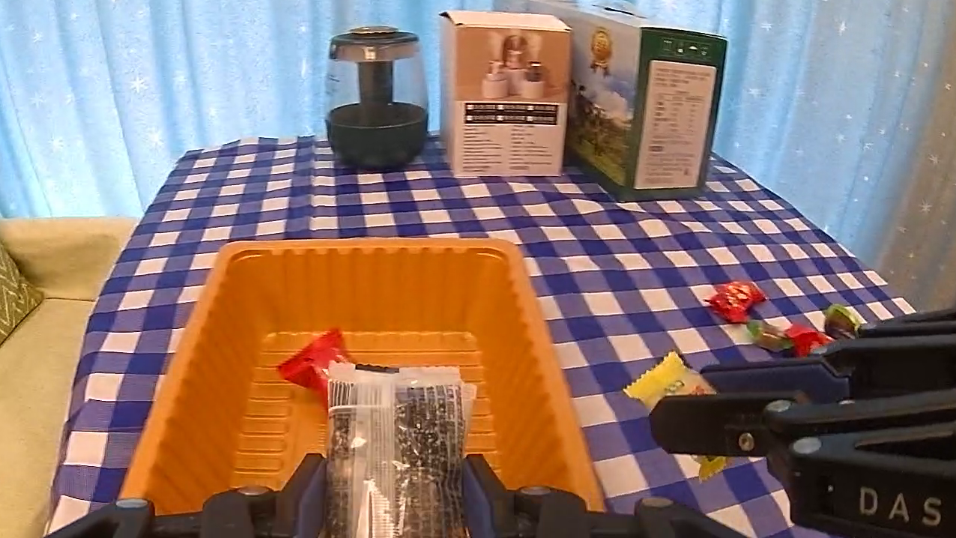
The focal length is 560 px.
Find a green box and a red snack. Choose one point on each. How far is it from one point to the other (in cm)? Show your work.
Green box: pixel (646, 84), depth ≈ 49.4 cm
Red snack: pixel (305, 368), depth ≈ 34.0 cm
Difference across the image ≈ 41.7 cm
Depth difference = 49.4 - 34.0 = 15.4 cm
Total distance = √(difference across the image² + depth difference²) = √(41.7² + 15.4²) = 44.5 cm
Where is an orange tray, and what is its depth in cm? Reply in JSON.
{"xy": [225, 422], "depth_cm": 32.0}
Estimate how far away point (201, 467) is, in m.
0.280
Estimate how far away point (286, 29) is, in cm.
81.4
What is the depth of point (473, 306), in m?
0.401
